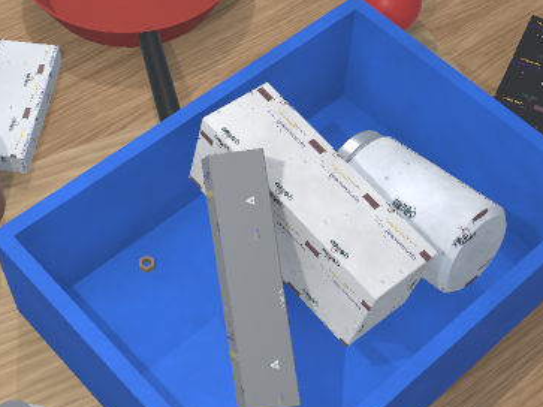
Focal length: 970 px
<question>Is the distance from the camera to the box @ (9, 96) smaller than the distance from the camera to pixel (391, 250)? Write 1 for yes and 0 for no.</question>
<answer>0</answer>
<question>Please verify whether the lens is less than 410 millimeters from pixel (136, 145). Write 1 for yes and 0 for no.</question>
<answer>0</answer>
<question>Kindly provide the distance between pixel (48, 255) and the box @ (9, 96). In millimeters, please. Digits only.</question>
<answer>224</answer>
<question>Has pixel (183, 153) got more than 600 millimeters of space between it and the camera? Write 1 for yes and 0 for no.</question>
<answer>1</answer>
<question>Compared with pixel (123, 12), is pixel (287, 289) closer to the camera? Write 1 for yes and 0 for no.</question>
<answer>1</answer>
<question>Camera distance of pixel (48, 255)? In millimeters, please. Digits only.</question>
<answer>788</answer>
